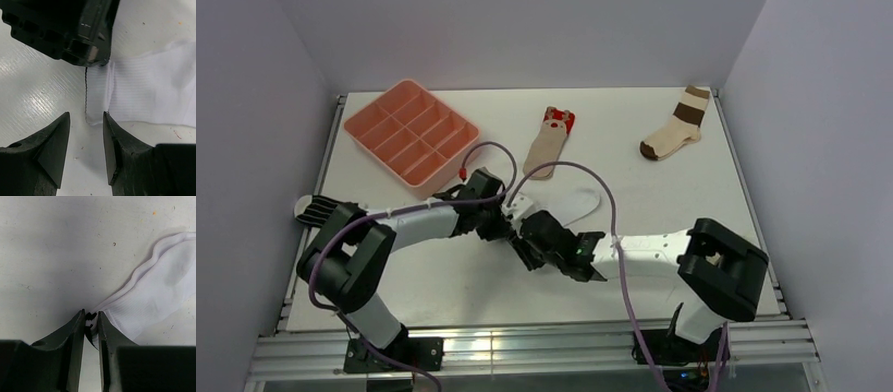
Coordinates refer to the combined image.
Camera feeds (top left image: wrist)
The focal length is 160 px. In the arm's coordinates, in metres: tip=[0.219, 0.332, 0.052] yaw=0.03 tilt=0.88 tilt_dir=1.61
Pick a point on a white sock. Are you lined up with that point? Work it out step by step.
White sock: at (153, 92)
Spot straight below the gripper: (88, 113)
Error right in the picture ~ 0.079 m
Error up in the picture ~ 0.025 m
Picture right, in the arm's axes = (cos(yaw), sin(yaw)) = (cos(0.03), sin(0.03)) = (1.000, 0.030)
Picture up, in the arm's axes = (-sin(yaw), cos(yaw)) = (-0.030, 1.000)
Move = error right * picture right + error up * picture up = 0.079 * (1.000, 0.030) + 0.025 * (-0.030, 1.000) = (0.078, 0.027) m
Target = tip + move = (0.219, 0.332) + (0.078, 0.027) = (0.297, 0.359) m
Length of the move = sqrt(0.078**2 + 0.027**2) = 0.083 m
Lined up (within 0.02 m)? 0.083 >= 0.02, so no
